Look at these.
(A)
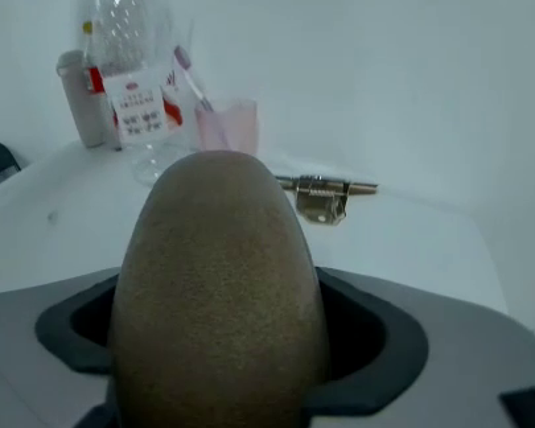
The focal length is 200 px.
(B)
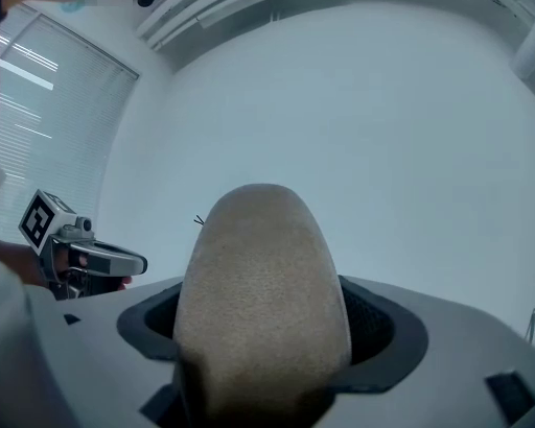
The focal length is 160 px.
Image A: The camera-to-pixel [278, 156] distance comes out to 29 centimetres.
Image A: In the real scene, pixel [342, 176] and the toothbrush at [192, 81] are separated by 26 centimetres, point to point.
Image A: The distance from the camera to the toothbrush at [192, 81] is 22 centimetres.
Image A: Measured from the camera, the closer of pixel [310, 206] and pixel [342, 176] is pixel [310, 206].
